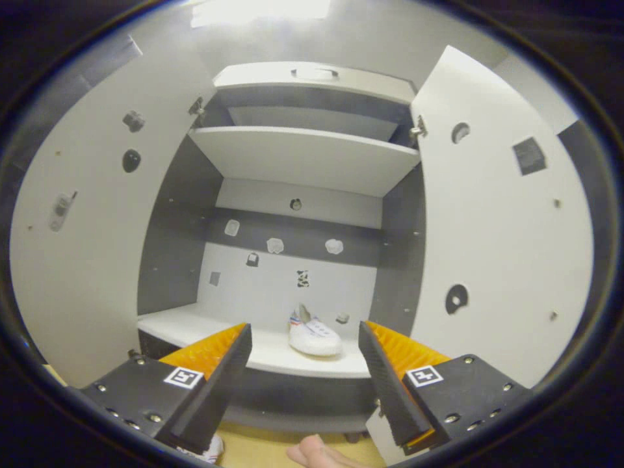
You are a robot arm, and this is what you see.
depth at the spot at pixel <406, 221> ... 41.6 centimeters
estimated depth of the spot at pixel <140, 151> ... 21.7 centimeters
the spot at pixel <242, 353> or the spot at pixel <151, 248> in front ... the spot at pixel <242, 353>
the spot at pixel <426, 374> compared to the spot at pixel <394, 322>, nearer ... the spot at pixel <426, 374>
